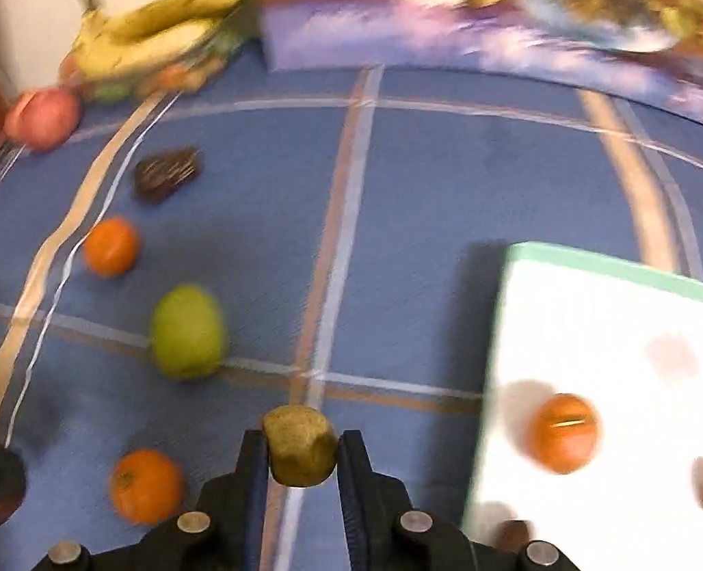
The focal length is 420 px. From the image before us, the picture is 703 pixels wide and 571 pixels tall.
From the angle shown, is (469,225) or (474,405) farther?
(469,225)

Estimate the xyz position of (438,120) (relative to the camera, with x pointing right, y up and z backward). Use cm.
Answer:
(6.7, 12.4, -29.4)

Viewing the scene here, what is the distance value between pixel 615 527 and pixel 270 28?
1.451 feet

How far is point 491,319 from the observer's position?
20.6cm

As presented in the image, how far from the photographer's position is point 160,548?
0.059m

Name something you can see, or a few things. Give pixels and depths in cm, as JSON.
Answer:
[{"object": "white tray", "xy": [641, 289], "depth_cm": 19.5}, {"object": "small yellow-brown fruit", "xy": [299, 446], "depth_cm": 10.9}]

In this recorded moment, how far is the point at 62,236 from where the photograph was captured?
10.85 inches

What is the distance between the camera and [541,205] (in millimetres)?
241

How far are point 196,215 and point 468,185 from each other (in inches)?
7.01

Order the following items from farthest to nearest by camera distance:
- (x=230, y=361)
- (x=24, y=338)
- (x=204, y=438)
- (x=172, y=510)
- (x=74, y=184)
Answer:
(x=74, y=184) > (x=24, y=338) > (x=230, y=361) > (x=204, y=438) > (x=172, y=510)

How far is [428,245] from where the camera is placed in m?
0.233

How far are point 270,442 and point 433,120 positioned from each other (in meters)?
0.264

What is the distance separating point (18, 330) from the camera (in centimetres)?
23.2

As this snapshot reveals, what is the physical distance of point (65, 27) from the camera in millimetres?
372

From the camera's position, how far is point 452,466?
0.170m

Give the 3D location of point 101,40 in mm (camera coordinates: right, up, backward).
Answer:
(-257, 281, -341)

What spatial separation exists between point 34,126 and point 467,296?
1.480 feet

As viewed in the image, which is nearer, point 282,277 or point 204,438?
point 204,438
